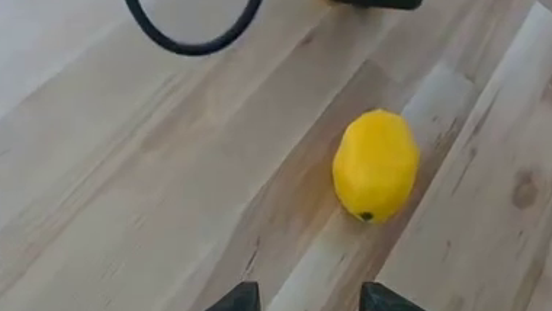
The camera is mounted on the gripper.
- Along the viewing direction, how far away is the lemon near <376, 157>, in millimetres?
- approximately 257 mm
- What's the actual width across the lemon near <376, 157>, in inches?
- approximately 1.8 in
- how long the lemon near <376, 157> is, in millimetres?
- approximately 62 mm
